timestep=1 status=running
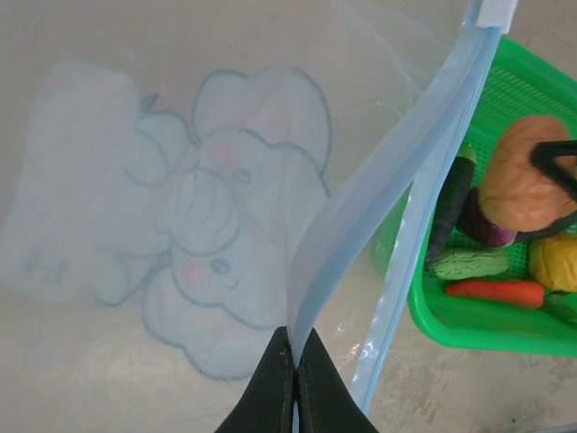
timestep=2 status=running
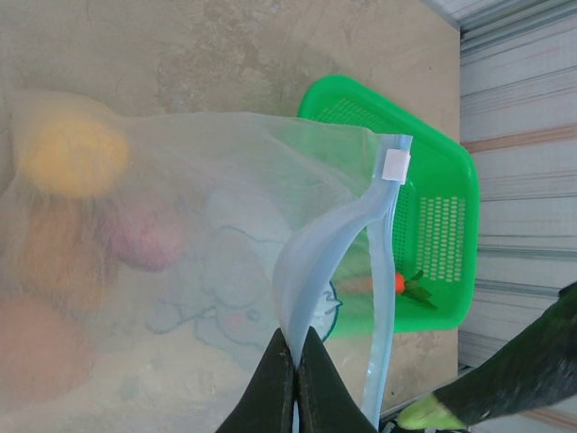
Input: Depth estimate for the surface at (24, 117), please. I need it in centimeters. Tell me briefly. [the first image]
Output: Roughly 25.1 centimeters.
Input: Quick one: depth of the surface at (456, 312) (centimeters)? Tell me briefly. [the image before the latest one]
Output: About 36.0 centimeters.
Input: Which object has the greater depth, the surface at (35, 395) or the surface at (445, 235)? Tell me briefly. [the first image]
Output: The surface at (445, 235), I'd say.
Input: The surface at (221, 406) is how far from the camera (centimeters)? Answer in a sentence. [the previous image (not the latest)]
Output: Its depth is about 32.1 centimeters.
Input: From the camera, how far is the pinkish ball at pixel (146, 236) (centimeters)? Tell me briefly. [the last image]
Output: Around 33.0 centimeters.
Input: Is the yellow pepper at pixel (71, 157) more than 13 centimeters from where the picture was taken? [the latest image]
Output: Yes.
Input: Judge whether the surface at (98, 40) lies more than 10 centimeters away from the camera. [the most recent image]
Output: Yes.
